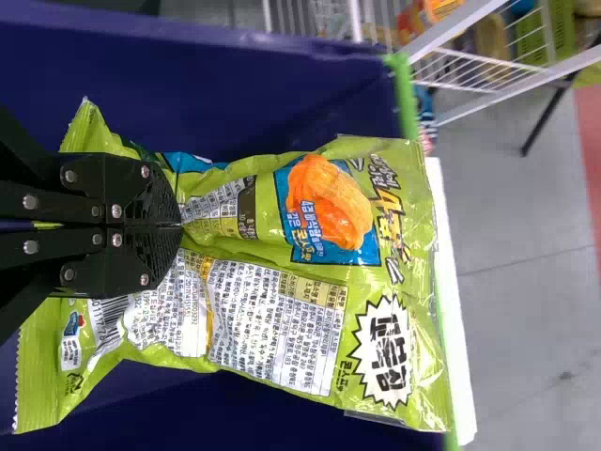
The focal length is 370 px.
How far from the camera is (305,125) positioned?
400 mm

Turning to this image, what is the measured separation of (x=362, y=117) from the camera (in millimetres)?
353

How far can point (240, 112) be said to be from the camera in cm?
34.2

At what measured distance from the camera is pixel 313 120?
0.392 metres

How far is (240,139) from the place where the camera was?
40.7 centimetres

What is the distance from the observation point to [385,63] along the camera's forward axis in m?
0.303

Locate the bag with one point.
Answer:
(310, 272)
